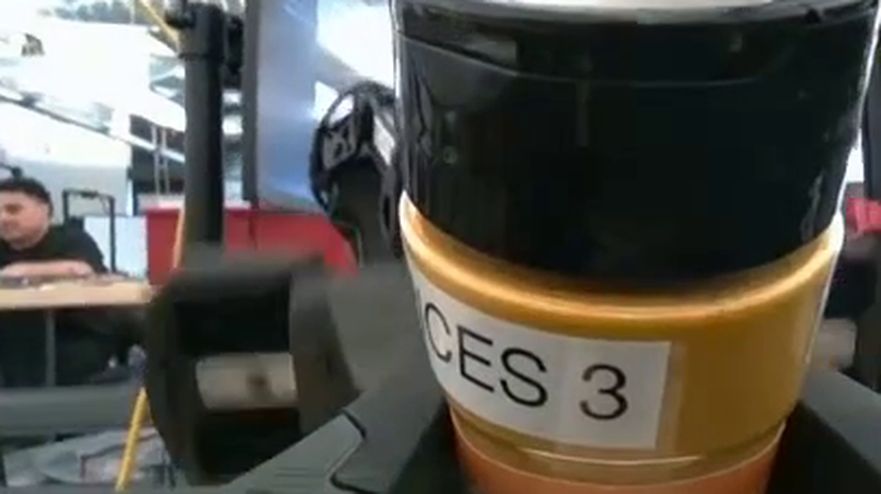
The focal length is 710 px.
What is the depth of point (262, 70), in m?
0.77
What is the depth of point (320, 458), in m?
0.07
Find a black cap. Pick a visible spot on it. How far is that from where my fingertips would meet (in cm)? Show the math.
Where the fingertips would meet: pixel (604, 355), depth: about 11.0 cm
Black cap: pixel (636, 59), depth: about 4.7 cm
Forward = object depth - fingertip depth = 4.7 - 11.0 = -6.3 cm
Right of the fingertips: about -0.4 cm
Down from the fingertips: about -3.1 cm
Total distance = sqrt(forward^2 + right^2 + down^2) = sqrt((-6.3)^2 + (-0.4)^2 + (-3.1)^2) = 7.0 cm
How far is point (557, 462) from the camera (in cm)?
6.5
